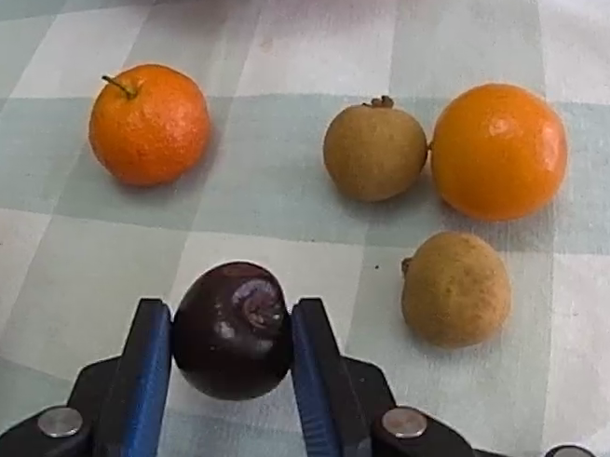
which is smaller irl, the stemmed orange mandarin or the tan round fruit at x=454, y=288
The tan round fruit.
The brownish-green round fruit at x=373, y=146 narrower than 0.07 m? True or false?
True.
Should the brownish-green round fruit at x=373, y=146 go down or up in the frame in order to reach the tan round fruit at x=454, y=288?
Down.
